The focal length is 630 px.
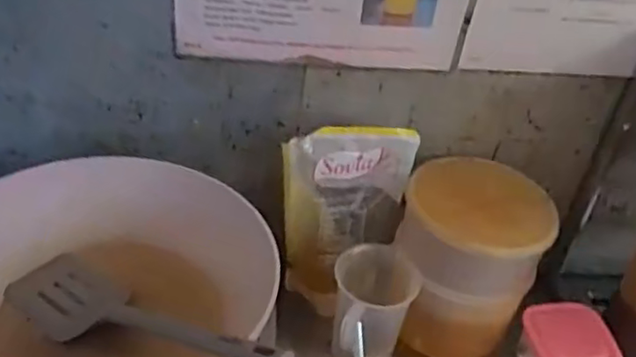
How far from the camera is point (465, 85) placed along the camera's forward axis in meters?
0.72

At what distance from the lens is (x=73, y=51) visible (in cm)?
66.2

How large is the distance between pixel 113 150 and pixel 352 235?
29.9 cm

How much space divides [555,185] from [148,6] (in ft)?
1.79

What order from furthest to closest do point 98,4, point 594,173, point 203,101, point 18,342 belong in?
1. point 594,173
2. point 203,101
3. point 98,4
4. point 18,342

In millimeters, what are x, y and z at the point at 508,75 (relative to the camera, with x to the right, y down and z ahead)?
(216, -117, 714)

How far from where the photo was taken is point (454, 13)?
2.151 ft

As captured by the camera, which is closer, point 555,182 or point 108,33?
point 108,33

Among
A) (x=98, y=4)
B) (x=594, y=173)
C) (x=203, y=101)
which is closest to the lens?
(x=98, y=4)

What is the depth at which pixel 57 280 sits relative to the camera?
624 mm

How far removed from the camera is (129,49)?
2.189ft

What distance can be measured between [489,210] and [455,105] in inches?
5.13

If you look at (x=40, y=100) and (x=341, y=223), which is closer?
(x=40, y=100)

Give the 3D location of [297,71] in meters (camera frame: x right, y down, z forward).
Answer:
(-0.023, -0.117, 0.683)

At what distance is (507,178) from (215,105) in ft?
1.16

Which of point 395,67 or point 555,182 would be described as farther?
point 555,182

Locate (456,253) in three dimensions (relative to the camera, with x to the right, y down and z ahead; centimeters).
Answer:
(13.9, 7.5, 63.0)

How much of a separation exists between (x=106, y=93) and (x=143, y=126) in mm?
55

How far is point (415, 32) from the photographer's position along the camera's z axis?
665mm

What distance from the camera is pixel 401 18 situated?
2.138 ft

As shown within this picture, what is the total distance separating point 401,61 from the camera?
2.255ft

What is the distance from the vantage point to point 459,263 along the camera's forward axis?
0.63 metres

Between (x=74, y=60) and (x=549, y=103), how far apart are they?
54.0 cm
